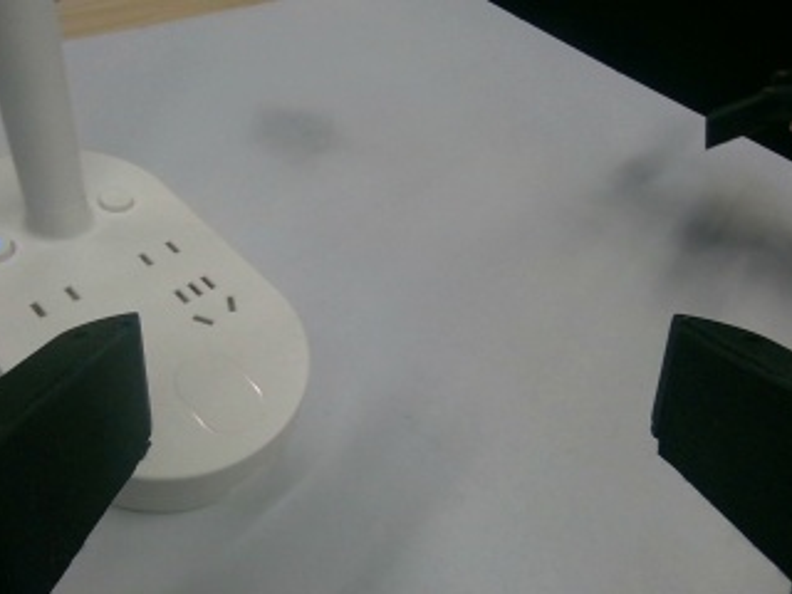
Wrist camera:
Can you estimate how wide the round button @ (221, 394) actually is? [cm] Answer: 2.3 centimetres
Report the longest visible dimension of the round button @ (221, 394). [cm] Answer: 3.5 centimetres
